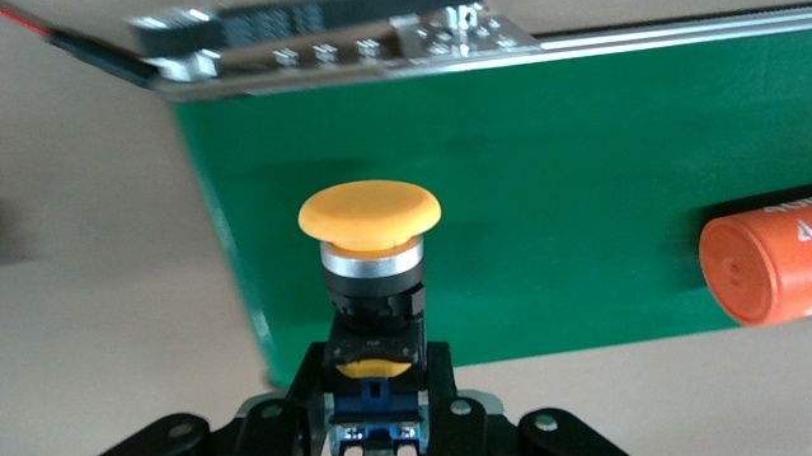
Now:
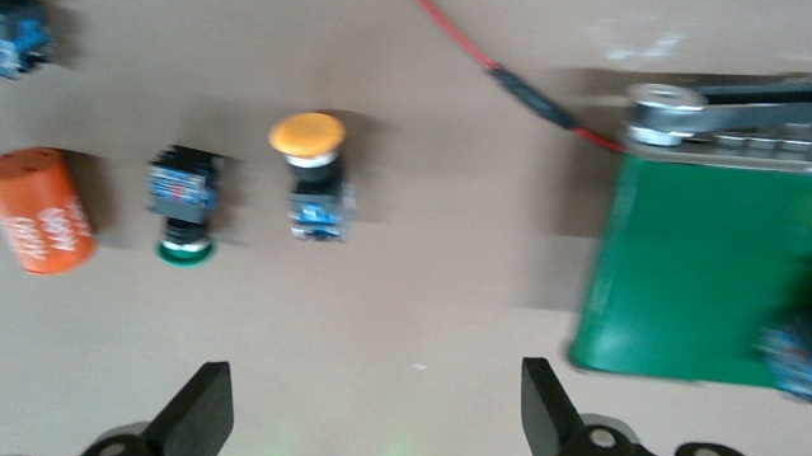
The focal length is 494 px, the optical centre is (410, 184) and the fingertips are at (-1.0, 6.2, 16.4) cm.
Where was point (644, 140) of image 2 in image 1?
[175, 77]
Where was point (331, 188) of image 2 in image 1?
out of view
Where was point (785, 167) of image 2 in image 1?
[353, 75]
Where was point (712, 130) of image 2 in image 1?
[247, 47]
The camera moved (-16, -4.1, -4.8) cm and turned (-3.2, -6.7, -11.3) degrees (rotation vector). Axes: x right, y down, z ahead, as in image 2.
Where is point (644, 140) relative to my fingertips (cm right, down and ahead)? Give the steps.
In image 1: (175, 77)
Lens distortion: small
Corrected for the turn = (175, 77) rotated by (3.2, 6.7, 11.3) degrees = (266, 16)
Disparity in x = 266 − 644 = -378 px
Pixels from centre = 266 − 410 = -144 px
Depth = (focal length × move right − pixels from centre × move ahead) / disparity = (494 × (-16) − (-144) × (-4.8)) / (-378) = (-7904 − 691.2) / (-378) = -8595.2 / (-378) = 22.7 cm
Right of the camera = (x − centre x) × depth / focal length = (644 − 410) × 22.7 / 494 = 10.8 cm
Down from the camera = (y − centre y) × depth / focal length = (140 − 184) × 22.7 / 494 = -2.0 cm
Offset = (right, down, depth) − fingertips = (10.8, -2.0, 22.7) − (-1.0, 6.2, 16.4) = (11.8, -8.2, 6.3) cm
Would closing now pinch that exact spot? no
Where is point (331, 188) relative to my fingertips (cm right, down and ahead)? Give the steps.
In image 1: out of view, so can't triangulate
Depth ≈ 29.7 cm
Right of the camera = (x − centre x) × depth / focal length = (331 − 410) × 29.7 / 494 = -4.7 cm
Down from the camera = (y − centre y) × depth / focal length = (188 − 184) × 29.7 / 494 = 0.2 cm
Offset = (right, down, depth) − fingertips = (-4.7, 0.2, 29.7) − (-1.0, 6.2, 16.4) = (-3.7, -6.0, 13.3) cm
Would closing now pinch that exact spot? no
